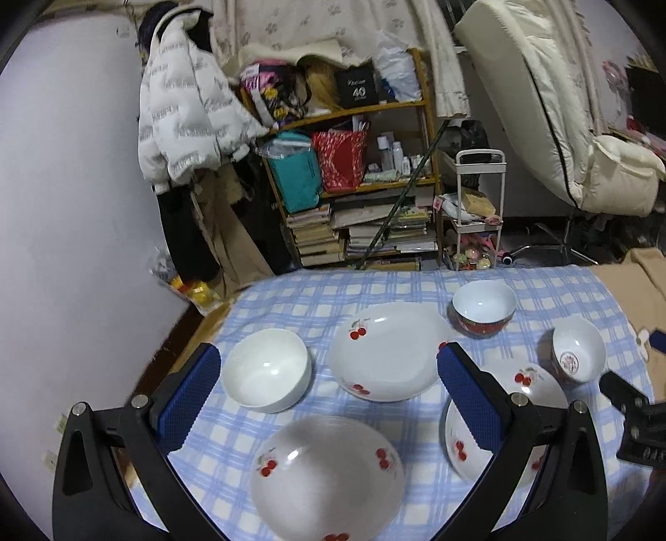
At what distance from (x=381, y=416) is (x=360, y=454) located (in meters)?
0.059

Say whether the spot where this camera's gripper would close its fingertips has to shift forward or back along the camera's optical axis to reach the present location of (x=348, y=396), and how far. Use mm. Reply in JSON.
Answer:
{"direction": "forward", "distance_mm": 201}

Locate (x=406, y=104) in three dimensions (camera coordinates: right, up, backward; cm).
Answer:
(28.0, 61.0, -76.8)

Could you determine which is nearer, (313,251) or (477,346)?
(477,346)

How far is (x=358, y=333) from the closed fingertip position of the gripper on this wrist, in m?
0.301

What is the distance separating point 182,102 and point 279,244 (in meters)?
0.776

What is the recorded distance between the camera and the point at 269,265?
3.940 ft

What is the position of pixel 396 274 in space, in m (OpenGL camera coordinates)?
(0.141, -0.007, -0.533)

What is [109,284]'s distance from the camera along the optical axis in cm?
78.5

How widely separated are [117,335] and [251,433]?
940 mm

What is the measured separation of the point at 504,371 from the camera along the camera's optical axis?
0.927ft

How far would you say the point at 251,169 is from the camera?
111.1 cm

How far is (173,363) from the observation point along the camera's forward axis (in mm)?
1022

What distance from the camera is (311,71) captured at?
0.761m

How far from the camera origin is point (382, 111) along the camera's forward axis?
100.2 centimetres

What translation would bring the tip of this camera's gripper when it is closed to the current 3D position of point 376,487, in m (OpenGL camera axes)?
(0.055, -0.221, -0.089)

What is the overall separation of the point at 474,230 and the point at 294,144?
2.457 feet

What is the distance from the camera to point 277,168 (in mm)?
920

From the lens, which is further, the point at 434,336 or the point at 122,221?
the point at 122,221

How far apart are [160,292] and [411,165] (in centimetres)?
128.6

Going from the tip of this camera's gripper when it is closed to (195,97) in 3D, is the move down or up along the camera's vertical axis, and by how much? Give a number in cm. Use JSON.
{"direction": "up", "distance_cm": 60.3}

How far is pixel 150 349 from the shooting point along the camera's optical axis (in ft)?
3.147

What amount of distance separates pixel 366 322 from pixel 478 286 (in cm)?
20.5

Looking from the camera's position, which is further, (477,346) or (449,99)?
(449,99)

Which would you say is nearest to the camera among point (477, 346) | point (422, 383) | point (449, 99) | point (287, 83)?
point (422, 383)

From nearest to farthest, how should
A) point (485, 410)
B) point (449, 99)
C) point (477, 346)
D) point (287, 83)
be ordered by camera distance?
point (485, 410) < point (477, 346) < point (449, 99) < point (287, 83)

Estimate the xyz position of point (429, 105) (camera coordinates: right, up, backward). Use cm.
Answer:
(36.2, 59.8, -73.7)
